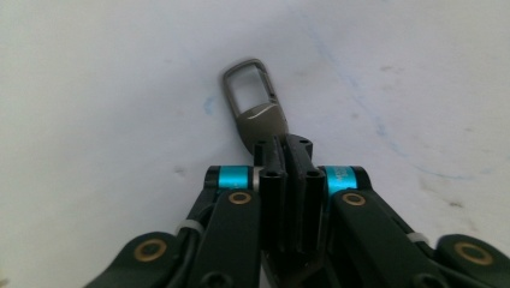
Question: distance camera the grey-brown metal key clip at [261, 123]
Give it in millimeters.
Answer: That's 94 mm.

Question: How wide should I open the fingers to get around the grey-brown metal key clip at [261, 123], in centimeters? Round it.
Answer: About 2 cm across.

